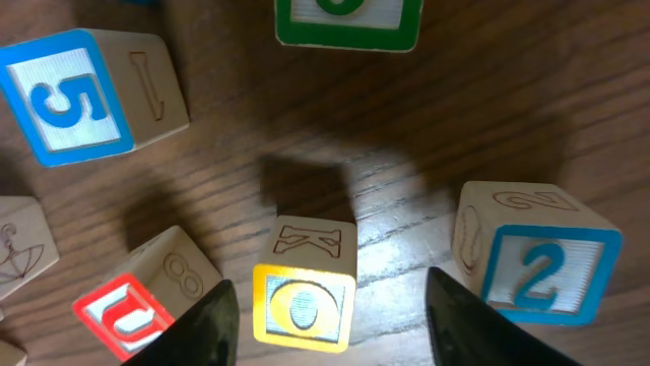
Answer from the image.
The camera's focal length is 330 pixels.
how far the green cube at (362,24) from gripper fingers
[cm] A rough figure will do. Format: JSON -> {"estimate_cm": 7}
